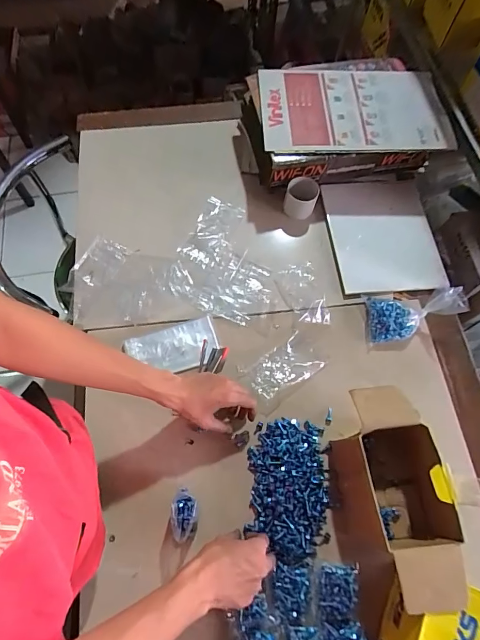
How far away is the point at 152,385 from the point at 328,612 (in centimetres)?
38.2

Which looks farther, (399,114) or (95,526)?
(399,114)

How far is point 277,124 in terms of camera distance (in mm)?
715

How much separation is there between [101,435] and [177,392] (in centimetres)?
17.3

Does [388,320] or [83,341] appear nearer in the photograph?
[83,341]

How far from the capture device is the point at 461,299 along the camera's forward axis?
64.7cm

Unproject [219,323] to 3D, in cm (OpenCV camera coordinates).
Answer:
(-3.8, 0.8, 67.6)

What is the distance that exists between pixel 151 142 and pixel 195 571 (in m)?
0.85

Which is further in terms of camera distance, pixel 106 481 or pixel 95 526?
pixel 106 481

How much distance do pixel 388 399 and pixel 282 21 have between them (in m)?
2.14

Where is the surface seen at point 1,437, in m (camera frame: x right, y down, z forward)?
(-0.183, 0.090, 0.280)

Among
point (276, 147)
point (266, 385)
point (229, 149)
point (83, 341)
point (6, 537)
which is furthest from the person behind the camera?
point (229, 149)

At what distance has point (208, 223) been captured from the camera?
0.75m

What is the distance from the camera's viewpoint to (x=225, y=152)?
86.6 cm

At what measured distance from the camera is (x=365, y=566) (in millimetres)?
540

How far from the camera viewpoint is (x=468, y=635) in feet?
1.44

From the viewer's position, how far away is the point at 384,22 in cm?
105.1

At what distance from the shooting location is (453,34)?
0.88 metres

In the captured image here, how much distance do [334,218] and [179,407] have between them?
0.48 meters

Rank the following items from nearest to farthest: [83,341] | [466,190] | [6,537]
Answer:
[6,537], [83,341], [466,190]

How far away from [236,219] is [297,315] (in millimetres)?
230

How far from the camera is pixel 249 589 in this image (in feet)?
1.45

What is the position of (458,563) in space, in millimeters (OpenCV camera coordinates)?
(256, 288, 460)
